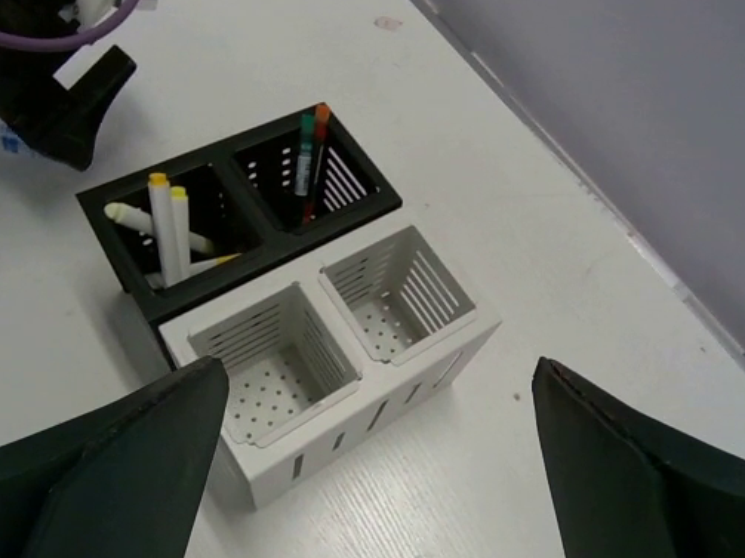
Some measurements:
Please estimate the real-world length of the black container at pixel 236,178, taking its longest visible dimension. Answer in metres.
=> 0.185 m.
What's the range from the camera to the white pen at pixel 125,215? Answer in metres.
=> It's 0.372 m away.
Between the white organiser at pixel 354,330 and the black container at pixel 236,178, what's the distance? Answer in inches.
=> Close to 5.4 in.
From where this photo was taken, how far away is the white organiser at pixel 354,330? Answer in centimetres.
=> 36.0 cm, roughly.
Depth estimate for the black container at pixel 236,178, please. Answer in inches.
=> About 15.6 in.
